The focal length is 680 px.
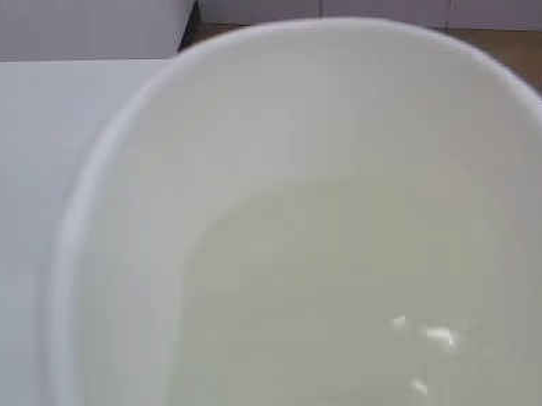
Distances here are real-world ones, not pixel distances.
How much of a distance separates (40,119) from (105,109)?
4.8 cm

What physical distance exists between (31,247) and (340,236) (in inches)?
12.88

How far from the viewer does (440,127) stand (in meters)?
0.114

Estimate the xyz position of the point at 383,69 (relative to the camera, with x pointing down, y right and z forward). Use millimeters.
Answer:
(-22, 19, 113)

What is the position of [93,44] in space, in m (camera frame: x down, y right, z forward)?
(-0.320, -0.359, 1.432)

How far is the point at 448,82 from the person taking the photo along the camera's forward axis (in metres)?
0.109

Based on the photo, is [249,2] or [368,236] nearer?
[368,236]

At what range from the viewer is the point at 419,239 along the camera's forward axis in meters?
0.127

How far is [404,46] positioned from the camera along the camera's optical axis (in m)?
0.109

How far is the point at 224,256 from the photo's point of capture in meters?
0.130

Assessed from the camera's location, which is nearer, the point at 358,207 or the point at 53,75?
the point at 358,207

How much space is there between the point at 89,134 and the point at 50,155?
3.2 cm

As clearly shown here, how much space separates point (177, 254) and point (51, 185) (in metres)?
0.370

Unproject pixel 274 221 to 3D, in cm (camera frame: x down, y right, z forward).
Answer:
(0.4, 0.1, 13.1)

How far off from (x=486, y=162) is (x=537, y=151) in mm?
11

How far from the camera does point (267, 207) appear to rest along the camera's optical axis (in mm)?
129

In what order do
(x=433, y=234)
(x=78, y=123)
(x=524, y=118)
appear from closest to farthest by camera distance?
(x=524, y=118), (x=433, y=234), (x=78, y=123)

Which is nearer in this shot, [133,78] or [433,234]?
[433,234]

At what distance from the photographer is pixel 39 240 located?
1.392ft

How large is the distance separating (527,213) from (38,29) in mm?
1202

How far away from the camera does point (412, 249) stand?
129mm

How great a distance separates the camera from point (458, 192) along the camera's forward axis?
0.116 m

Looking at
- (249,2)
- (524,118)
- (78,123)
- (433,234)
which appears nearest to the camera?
(524,118)
